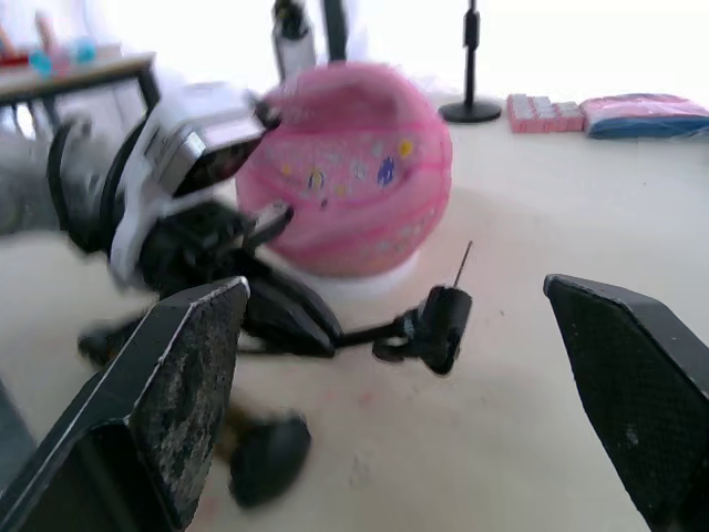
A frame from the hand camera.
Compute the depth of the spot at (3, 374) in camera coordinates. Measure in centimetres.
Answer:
32.4 cm
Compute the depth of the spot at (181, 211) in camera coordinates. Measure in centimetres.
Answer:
21.2 cm
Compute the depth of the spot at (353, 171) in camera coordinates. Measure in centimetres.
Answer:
33.9 cm
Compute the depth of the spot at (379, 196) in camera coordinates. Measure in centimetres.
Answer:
30.0 cm
